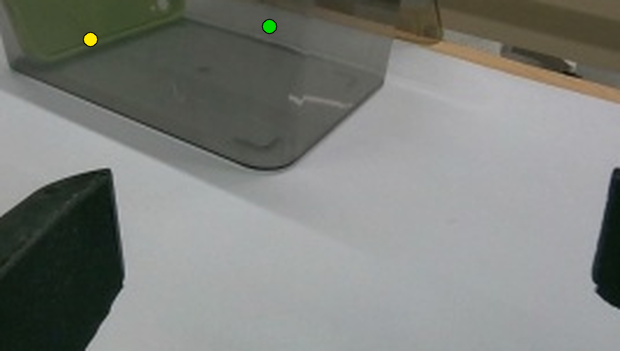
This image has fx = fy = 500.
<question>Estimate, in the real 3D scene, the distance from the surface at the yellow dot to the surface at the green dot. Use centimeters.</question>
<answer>approx. 12.2 centimeters</answer>
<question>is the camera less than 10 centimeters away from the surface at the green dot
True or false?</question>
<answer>false</answer>
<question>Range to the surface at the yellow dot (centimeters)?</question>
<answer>approx. 28.1 centimeters</answer>
